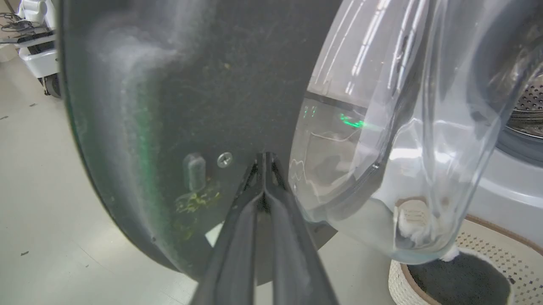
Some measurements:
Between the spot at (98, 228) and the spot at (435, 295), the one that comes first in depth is the spot at (435, 295).
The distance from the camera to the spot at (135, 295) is 50.7 centimetres.
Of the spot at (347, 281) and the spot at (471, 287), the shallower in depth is the spot at (471, 287).
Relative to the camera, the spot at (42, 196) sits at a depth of 72.2 centimetres.
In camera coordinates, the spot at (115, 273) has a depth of 54.1 centimetres.
